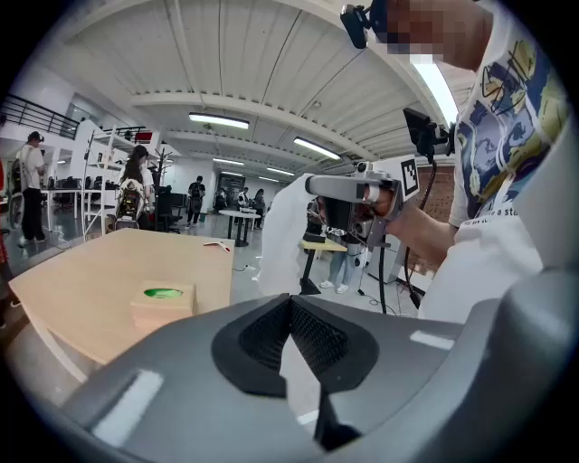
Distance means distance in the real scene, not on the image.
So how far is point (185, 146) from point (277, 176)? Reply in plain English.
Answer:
The segment joining point (185, 146) and point (277, 176) has a length of 353.5 cm.
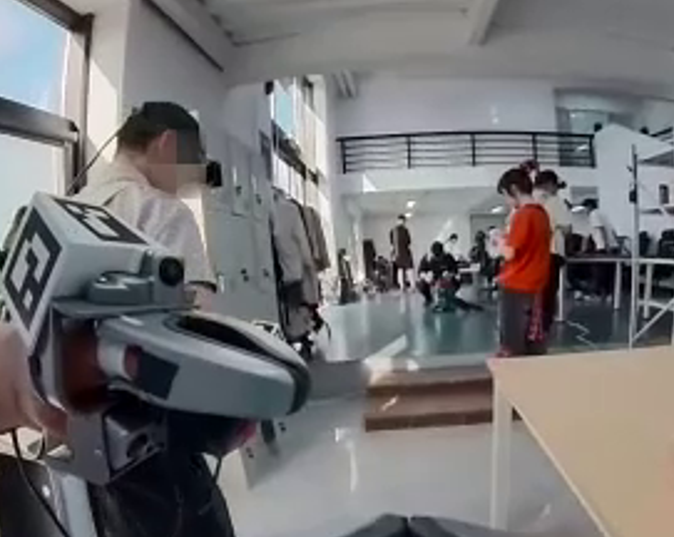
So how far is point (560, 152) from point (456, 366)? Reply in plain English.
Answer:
The segment joining point (560, 152) and point (456, 366) has a length of 400.1 cm.
